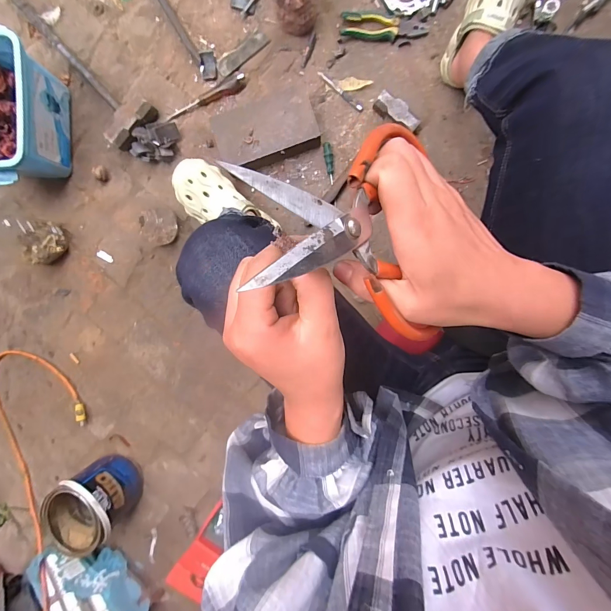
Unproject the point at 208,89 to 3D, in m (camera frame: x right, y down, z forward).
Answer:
(-0.218, -0.487, 0.736)

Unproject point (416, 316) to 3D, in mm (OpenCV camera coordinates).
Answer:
(74, 8, 217)

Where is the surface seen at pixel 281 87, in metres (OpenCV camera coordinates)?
(-0.053, -0.477, 0.716)

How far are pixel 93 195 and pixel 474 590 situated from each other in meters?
0.96

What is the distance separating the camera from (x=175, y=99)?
2.453 ft

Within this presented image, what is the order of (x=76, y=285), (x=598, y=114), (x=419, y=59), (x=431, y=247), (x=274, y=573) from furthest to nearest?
(x=76, y=285)
(x=419, y=59)
(x=598, y=114)
(x=274, y=573)
(x=431, y=247)

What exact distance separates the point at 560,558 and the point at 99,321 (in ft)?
3.12

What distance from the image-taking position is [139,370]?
2.765ft

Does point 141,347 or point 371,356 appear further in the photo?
point 141,347

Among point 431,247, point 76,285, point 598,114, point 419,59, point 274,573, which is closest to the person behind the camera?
point 431,247

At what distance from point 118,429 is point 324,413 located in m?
0.85

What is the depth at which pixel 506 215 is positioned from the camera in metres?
0.38

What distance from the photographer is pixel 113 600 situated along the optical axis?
2.760ft

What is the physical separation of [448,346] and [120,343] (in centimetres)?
78.2

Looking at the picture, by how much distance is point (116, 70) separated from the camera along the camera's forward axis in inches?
29.36

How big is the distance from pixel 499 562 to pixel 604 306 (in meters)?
0.17

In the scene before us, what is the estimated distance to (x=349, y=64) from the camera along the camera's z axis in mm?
697

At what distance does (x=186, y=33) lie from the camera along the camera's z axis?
71.4cm

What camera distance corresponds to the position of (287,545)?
10.39 inches

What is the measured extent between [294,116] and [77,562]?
1.22 metres

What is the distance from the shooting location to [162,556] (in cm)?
90.1

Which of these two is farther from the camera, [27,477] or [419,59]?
[27,477]
